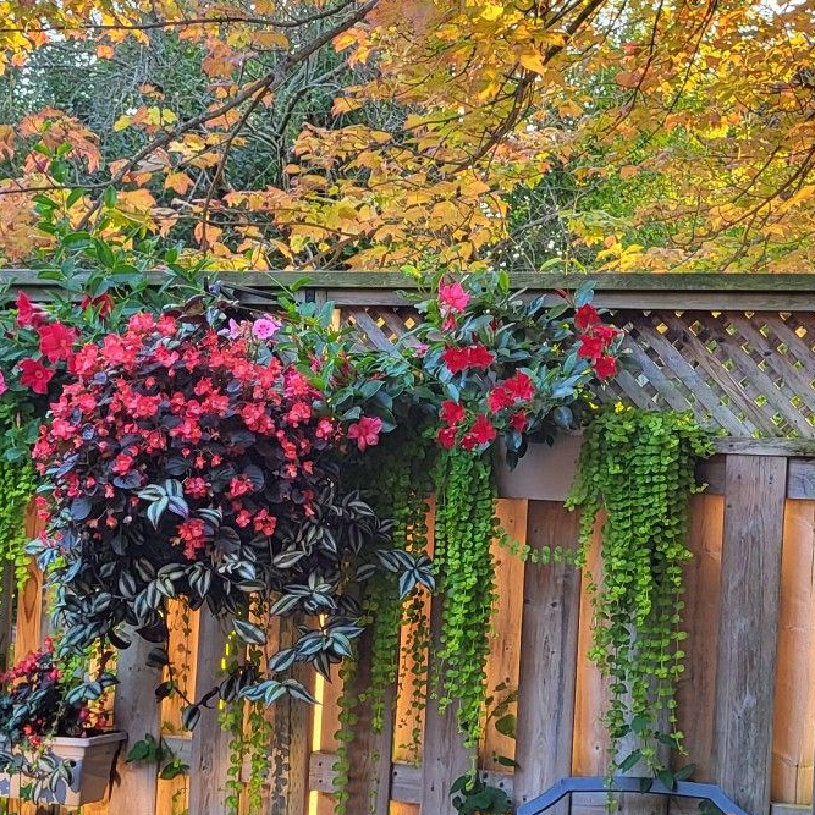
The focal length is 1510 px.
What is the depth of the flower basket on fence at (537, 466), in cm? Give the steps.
Opposite edges: (496, 466), (578, 466)
Physical size ≈ 16.0 cm
Apparent size = 578 - 496 = 82 px
Distance = focal length * physical size / apparent size = 1510 * 16.0 / 82 = 294.6 cm
